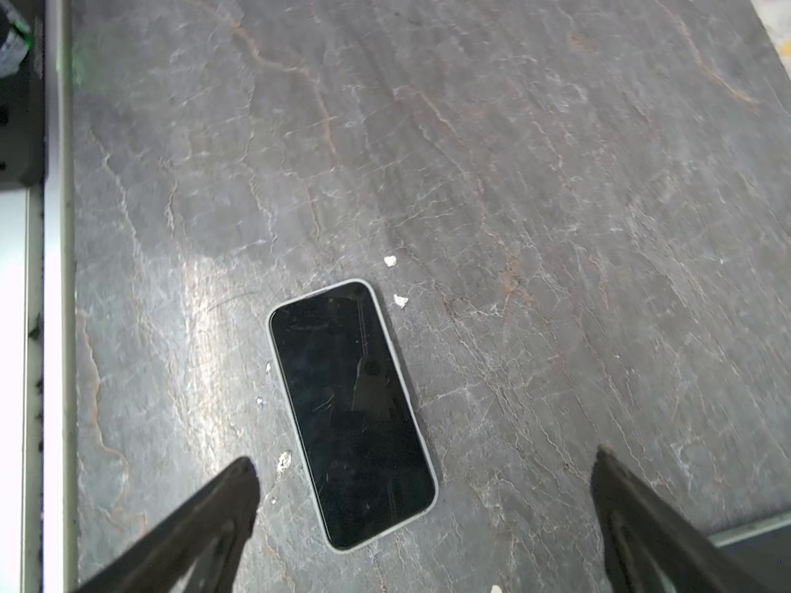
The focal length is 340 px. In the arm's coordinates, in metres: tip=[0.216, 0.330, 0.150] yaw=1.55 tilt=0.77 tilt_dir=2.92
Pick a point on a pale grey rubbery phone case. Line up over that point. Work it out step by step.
Pale grey rubbery phone case: at (348, 281)
Where the gripper would land: (382, 427)
Gap right in the image ≈ -0.026 m
Gap up in the image ≈ 0.090 m
Image right, in the arm's axes = (cos(yaw), sin(yaw)) = (cos(1.55), sin(1.55)) = (0.021, 1.000)
Image up, in the arm's axes = (-sin(yaw), cos(yaw)) = (-1.000, 0.021)
Move = gap right × image right + gap up × image up = -0.026 × (0.021, 1.000) + 0.090 × (-1.000, 0.021) = (-0.091, -0.024) m
Goal = tip + move = (0.216, 0.330) + (-0.091, -0.024) = (0.125, 0.306) m
Length of the move = √((-0.091)² + (-0.024)²) = 0.094 m
Lined up before moving (within 0.02 m)? 0.094 ≥ 0.02, so no
